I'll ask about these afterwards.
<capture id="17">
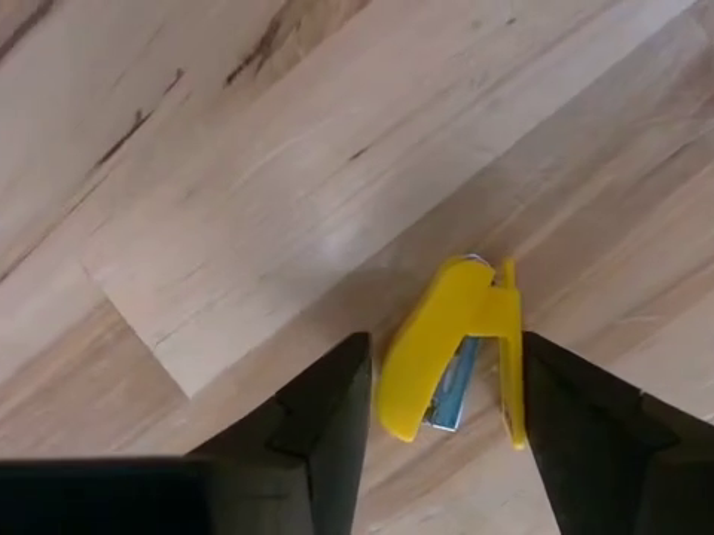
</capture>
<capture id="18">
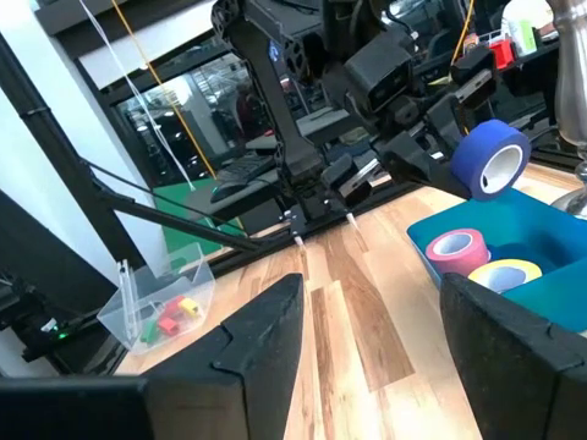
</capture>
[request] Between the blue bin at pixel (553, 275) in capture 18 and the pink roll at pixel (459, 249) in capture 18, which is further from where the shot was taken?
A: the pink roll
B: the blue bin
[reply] A
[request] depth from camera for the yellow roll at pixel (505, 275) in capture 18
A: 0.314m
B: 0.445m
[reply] A
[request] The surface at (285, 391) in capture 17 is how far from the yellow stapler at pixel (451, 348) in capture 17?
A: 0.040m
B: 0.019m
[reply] A
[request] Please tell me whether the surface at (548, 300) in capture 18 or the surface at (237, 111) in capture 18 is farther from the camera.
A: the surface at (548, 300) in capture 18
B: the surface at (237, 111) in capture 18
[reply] B
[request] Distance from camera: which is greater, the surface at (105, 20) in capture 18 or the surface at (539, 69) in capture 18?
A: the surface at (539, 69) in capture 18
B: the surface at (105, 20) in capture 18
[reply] B
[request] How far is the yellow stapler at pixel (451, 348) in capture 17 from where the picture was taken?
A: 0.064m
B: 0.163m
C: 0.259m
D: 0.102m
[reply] D
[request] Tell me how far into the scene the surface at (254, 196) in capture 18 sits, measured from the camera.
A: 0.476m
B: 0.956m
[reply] B
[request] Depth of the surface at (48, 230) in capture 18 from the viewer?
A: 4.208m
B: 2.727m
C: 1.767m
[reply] B
